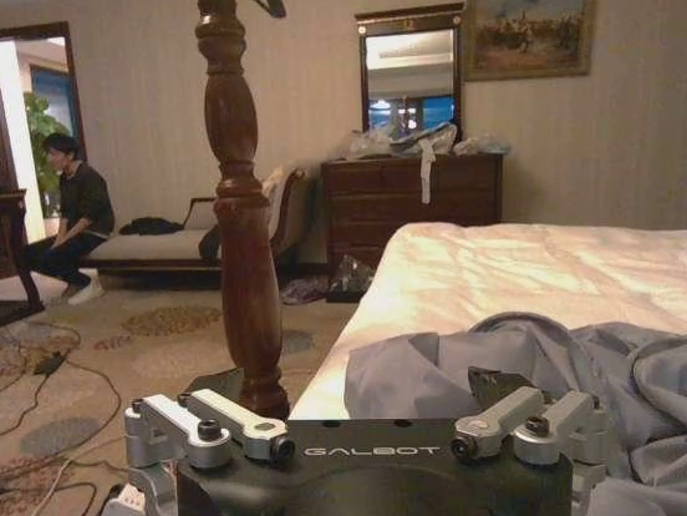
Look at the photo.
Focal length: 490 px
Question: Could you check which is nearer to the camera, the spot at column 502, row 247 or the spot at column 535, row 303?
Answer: spot at column 535, row 303

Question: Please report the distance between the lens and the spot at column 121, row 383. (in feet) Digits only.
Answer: 6.9

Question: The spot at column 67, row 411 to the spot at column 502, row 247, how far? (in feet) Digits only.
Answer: 5.5

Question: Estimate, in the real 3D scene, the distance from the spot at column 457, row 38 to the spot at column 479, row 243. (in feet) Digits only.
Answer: 8.2

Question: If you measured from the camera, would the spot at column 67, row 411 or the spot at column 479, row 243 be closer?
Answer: spot at column 479, row 243

